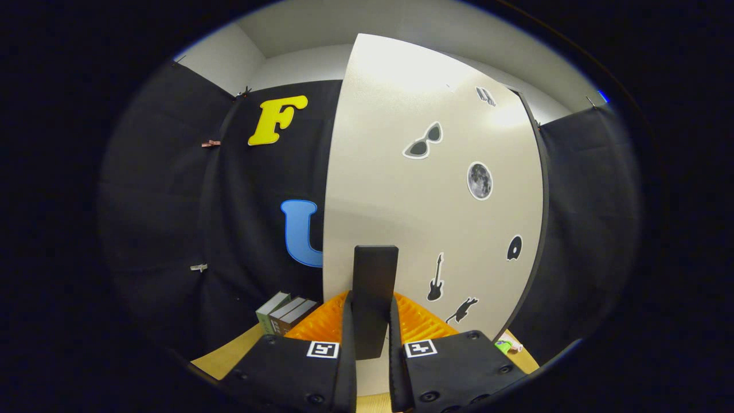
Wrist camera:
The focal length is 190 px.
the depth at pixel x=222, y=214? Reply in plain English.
Depth: 697 mm.

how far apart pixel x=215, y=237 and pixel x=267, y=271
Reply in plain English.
That's roughly 335 mm.

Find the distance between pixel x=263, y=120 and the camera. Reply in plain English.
Somewhere near 695 mm.

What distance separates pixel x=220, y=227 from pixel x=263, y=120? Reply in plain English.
It's about 629 mm.

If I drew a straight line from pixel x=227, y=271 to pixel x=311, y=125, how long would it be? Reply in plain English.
About 898 mm apart.

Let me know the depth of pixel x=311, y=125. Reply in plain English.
The camera is 706 mm from pixel x=311, y=125.

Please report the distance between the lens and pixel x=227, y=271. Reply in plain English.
That's 702 mm.

